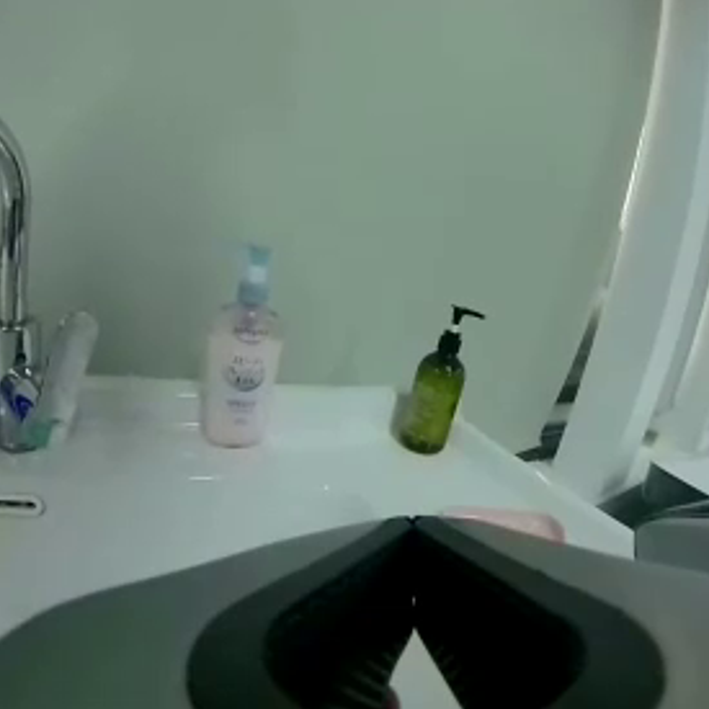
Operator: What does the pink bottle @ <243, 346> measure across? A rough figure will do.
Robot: 7 centimeters.
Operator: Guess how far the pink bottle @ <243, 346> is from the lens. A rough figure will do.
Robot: 33 centimeters.
